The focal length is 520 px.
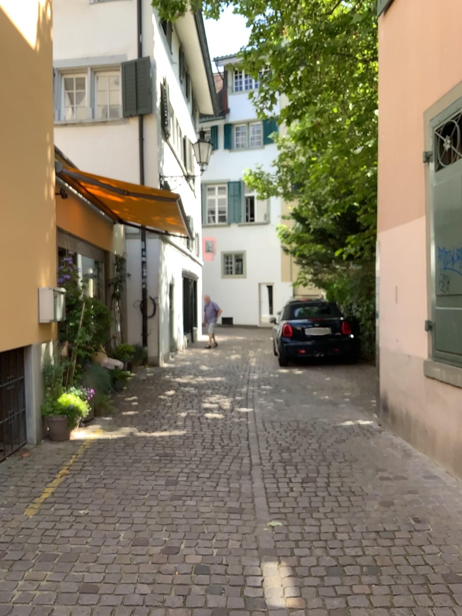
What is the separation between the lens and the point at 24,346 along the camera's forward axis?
4.89 m

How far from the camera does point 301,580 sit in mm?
2672

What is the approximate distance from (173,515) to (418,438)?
246 cm

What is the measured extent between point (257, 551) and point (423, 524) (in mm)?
1096

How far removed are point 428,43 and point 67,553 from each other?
4788mm

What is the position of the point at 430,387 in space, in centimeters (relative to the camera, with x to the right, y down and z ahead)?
(178, 73, 462)

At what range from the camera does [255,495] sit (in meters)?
3.82

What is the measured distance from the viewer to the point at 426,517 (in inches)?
132

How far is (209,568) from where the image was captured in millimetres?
2799

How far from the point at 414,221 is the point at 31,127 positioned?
148 inches

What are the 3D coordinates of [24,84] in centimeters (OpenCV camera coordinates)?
(-194, -207, 483)

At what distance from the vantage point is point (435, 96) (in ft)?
14.0

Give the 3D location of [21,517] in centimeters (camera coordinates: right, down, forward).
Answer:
(-138, 138, 339)

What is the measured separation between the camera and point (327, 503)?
365cm

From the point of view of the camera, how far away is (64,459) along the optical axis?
4629mm

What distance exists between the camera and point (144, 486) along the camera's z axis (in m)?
4.00

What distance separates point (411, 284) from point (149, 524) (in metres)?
3.14

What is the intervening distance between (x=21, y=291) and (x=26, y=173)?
1130mm
